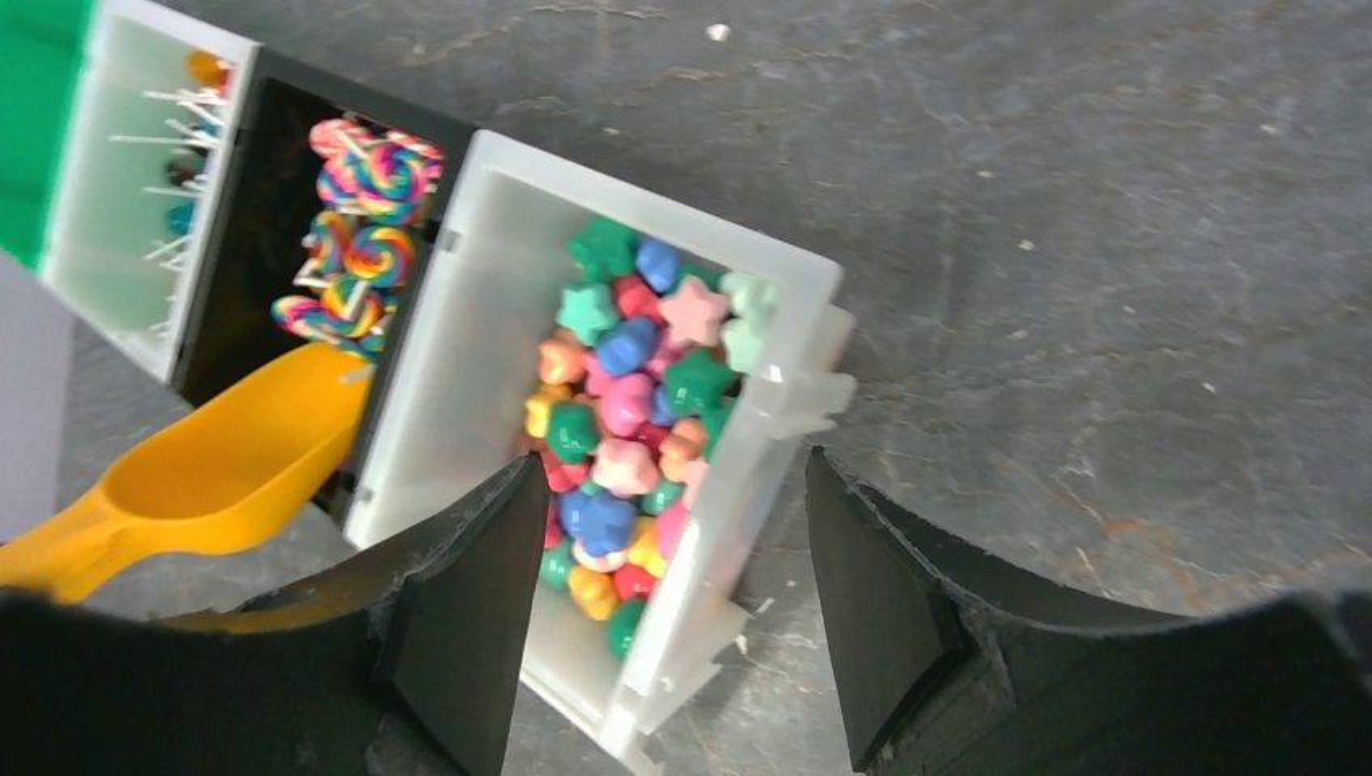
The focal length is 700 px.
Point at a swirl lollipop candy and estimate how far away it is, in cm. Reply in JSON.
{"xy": [379, 259], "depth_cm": 26.7}
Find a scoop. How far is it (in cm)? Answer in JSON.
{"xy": [207, 489], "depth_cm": 24.8}
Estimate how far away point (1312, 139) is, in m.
0.181
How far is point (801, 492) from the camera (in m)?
0.246
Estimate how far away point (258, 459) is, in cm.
26.2
